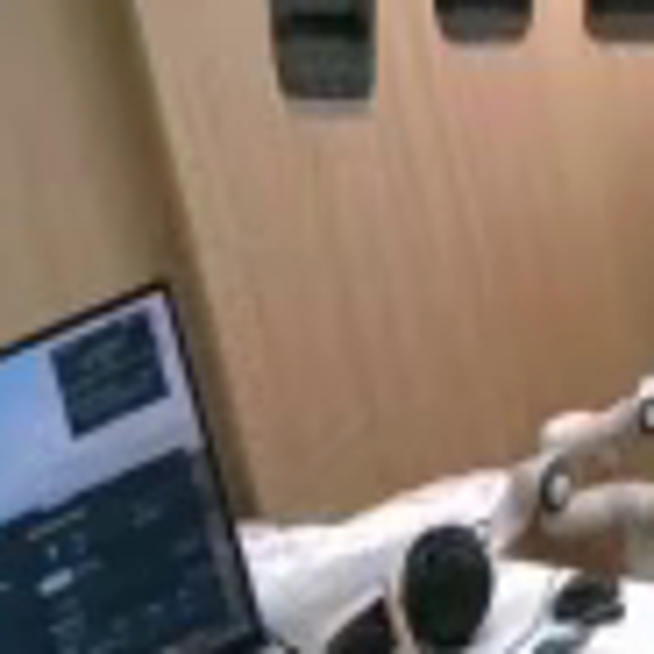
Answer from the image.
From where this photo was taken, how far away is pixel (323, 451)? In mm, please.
~2795 millimeters.
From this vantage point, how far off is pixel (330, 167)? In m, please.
~2.906 meters.
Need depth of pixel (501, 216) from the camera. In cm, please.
~309.8 centimeters.
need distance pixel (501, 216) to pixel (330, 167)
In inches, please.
~22.9 inches.
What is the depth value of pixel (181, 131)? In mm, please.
~2732 millimeters.
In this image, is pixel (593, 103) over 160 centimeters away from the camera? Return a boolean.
True
